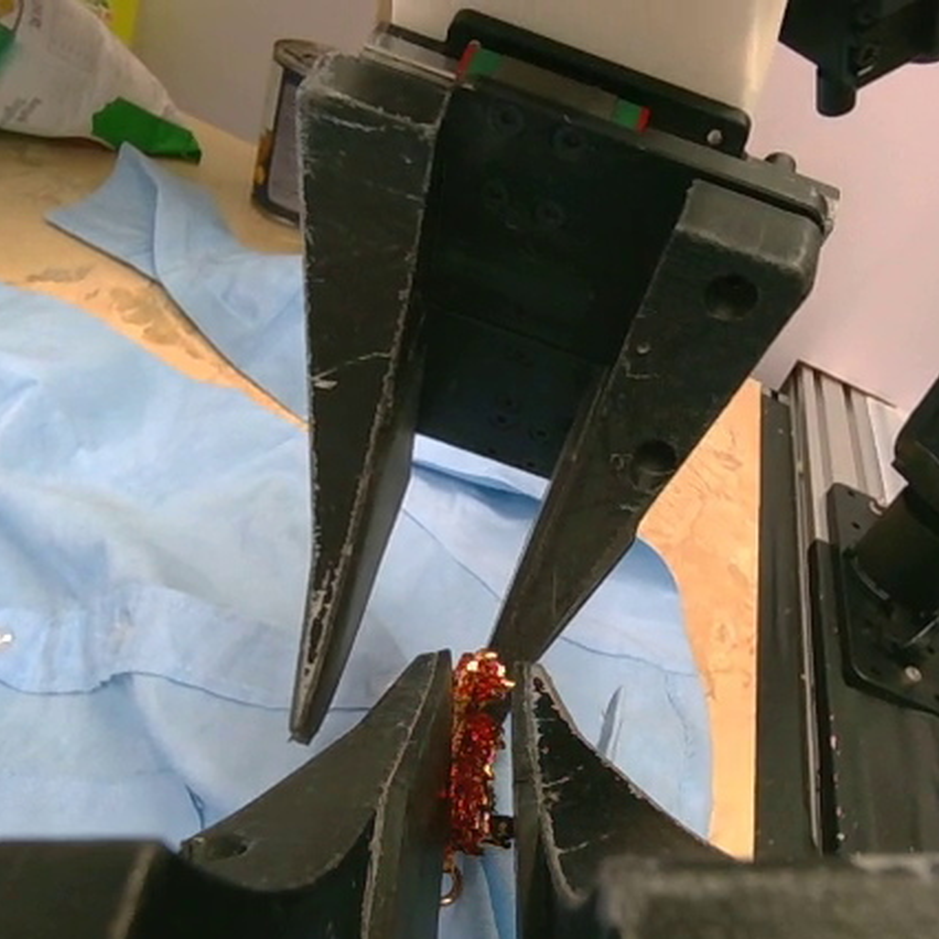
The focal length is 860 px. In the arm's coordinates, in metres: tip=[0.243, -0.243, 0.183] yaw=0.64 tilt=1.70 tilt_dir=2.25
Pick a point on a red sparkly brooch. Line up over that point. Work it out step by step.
Red sparkly brooch: at (479, 682)
Going straight down, the gripper lands at: (482, 678)
Error right in the picture: about 0.000 m
Error up in the picture: about 0.000 m
Picture right, in the arm's axes = (cos(yaw), sin(yaw)) = (cos(0.64), sin(0.64)) = (0.802, 0.597)
Picture up, in the arm's axes = (-sin(yaw), cos(yaw)) = (-0.597, 0.802)
Move = error right * picture right + error up * picture up = 0.000 * (0.802, 0.597) + 0.000 * (-0.597, 0.802) = (0.000, 0.000) m
Goal = tip + move = (0.243, -0.243) + (0.000, 0.000) = (0.243, -0.243) m
Distance to move = sqrt(0.000^2 + 0.000^2) = 0.000 m
Lined up before the move (within 0.02 m)? 0.000 < 0.02, so yes
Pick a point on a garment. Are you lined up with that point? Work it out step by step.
Garment: at (62, 527)
Going straight down, the gripper lands at: (482, 678)
Error right in the picture: about -0.132 m
Error up in the picture: about 0.162 m
Picture right, in the arm's axes = (cos(yaw), sin(yaw)) = (cos(0.64), sin(0.64)) = (0.802, 0.597)
Picture up, in the arm's axes = (-sin(yaw), cos(yaw)) = (-0.597, 0.802)
Move = error right * picture right + error up * picture up = -0.132 * (0.802, 0.597) + 0.162 * (-0.597, 0.802) = (-0.203, 0.051) m
Goal = tip + move = (0.243, -0.243) + (-0.203, 0.051) = (0.040, -0.192) m
Distance to move = sqrt((-0.203)^2 + 0.051^2) = 0.209 m
Lined up (within 0.02 m)? 0.209 >= 0.02, so no
